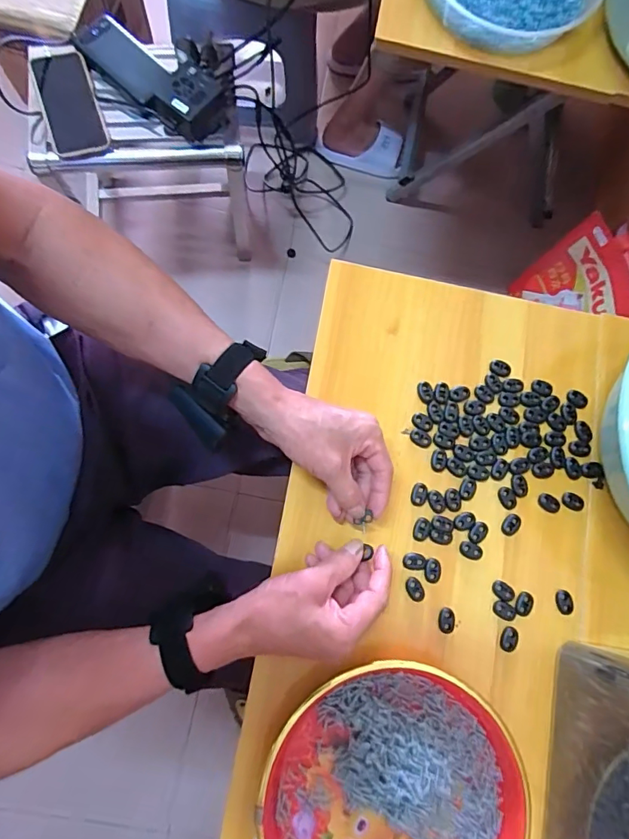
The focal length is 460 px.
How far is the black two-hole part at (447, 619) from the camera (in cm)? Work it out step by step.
Opposite edges: (447, 607), (445, 634)
Physical span across the view ≈ 2.6 cm
Apparent span = √((447 − 445)² + (634 − 607)²) = 27 px
Depth = focal length × physical span ÷ apparent span = 460 × 2.6 ÷ 27 = 44.3 cm
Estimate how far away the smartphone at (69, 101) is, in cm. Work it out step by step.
Opposite edges: (53, 47), (85, 157)
Physical span across the view ≈ 16.6 cm
Apparent span = √((85 − 53)² + (157 − 47)²) = 115 px
Depth = focal length × physical span ÷ apparent span = 460 × 16.6 ÷ 115 = 66.4 cm
